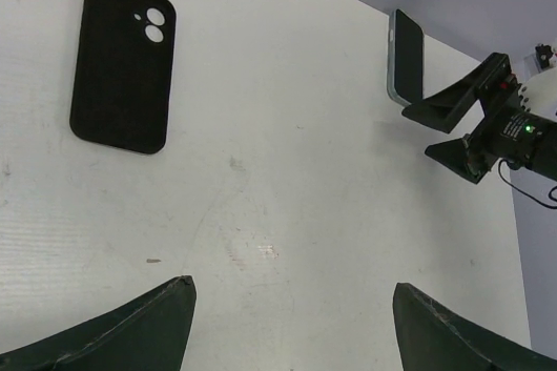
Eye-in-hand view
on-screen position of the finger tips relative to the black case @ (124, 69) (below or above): below
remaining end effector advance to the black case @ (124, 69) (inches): 10.2
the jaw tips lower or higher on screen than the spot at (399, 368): higher
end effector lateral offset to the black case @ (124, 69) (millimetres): left: 157
